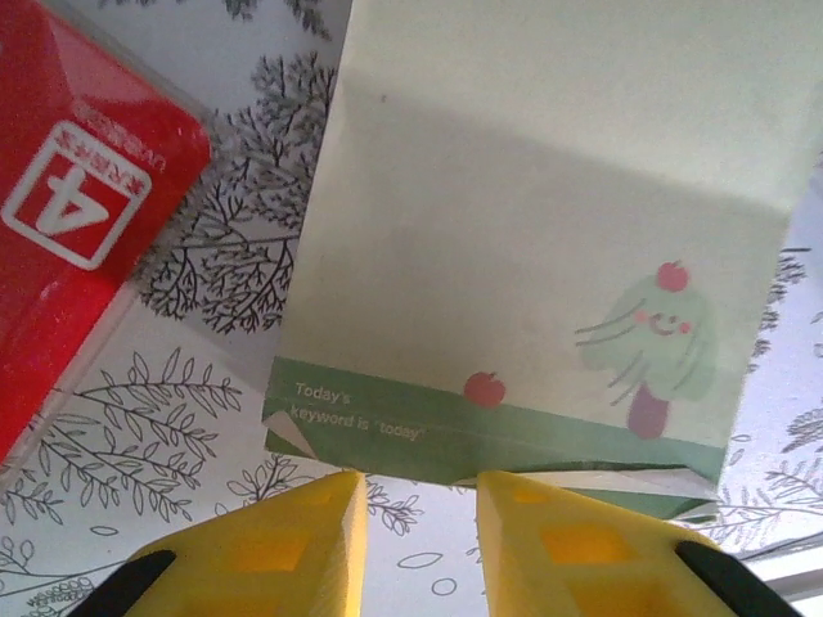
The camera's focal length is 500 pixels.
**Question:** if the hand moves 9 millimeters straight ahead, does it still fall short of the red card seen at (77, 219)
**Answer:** Yep

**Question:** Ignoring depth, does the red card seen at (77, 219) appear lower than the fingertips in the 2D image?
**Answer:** Nope

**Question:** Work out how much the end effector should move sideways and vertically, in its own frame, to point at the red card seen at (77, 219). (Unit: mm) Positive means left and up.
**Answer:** [64, 47]

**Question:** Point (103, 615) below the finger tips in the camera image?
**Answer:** Yep

